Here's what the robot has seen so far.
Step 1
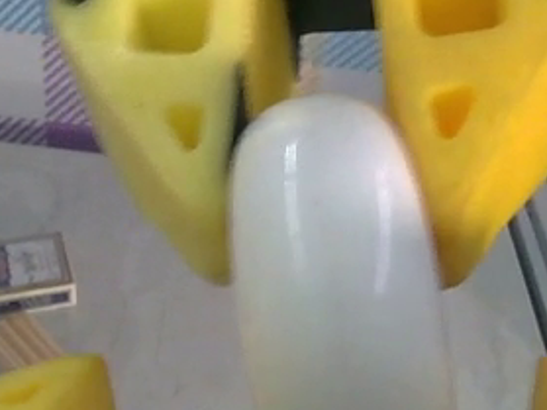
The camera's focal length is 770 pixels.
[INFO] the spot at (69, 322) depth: 50.0 centimeters
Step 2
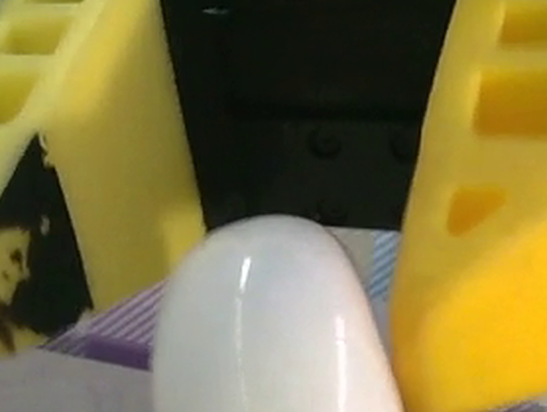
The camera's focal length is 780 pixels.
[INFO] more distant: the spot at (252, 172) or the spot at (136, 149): The spot at (252, 172)
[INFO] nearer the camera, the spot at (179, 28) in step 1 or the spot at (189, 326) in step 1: The spot at (179, 28) in step 1
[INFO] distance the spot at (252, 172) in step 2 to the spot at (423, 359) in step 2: 9.4 centimeters
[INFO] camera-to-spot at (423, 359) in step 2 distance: 6.6 centimeters
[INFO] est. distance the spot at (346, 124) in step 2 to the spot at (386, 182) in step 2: 1.3 centimeters
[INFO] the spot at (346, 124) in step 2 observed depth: 14.4 centimeters
